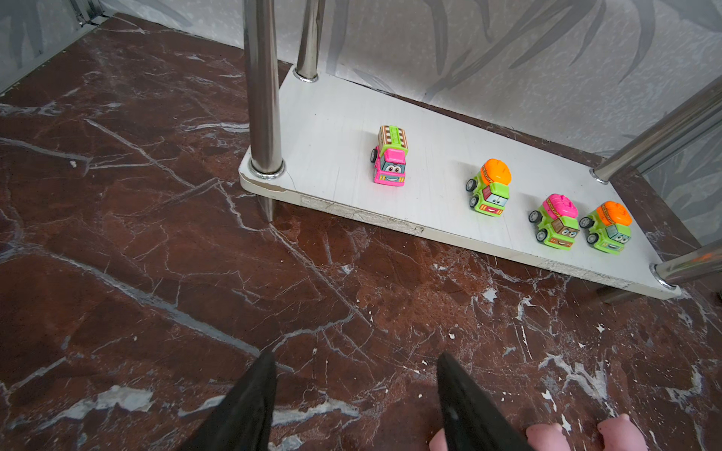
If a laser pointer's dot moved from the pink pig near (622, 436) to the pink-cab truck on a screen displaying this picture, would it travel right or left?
left
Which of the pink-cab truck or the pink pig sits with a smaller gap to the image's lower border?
the pink pig
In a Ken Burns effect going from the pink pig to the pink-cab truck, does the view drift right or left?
left
